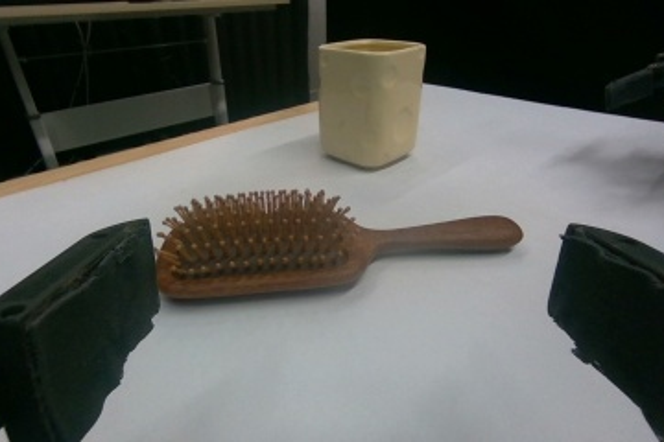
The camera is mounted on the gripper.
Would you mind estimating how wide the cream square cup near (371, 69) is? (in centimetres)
Looks like 9.7 centimetres.
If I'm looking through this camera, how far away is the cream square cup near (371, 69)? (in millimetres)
343 millimetres.
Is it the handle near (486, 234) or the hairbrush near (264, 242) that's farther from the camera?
The handle sits farther back.
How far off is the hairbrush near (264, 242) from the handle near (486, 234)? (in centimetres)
About 14.7 centimetres.
